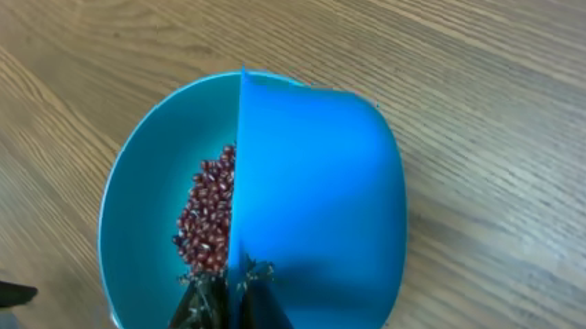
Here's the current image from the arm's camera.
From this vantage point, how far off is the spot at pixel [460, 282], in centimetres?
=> 29.0
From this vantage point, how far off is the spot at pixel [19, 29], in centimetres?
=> 46.2
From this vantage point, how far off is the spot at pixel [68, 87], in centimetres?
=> 42.1
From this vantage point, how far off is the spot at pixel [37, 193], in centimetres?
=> 40.9
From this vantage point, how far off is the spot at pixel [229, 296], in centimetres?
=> 8.2
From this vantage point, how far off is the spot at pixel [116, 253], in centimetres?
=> 26.0
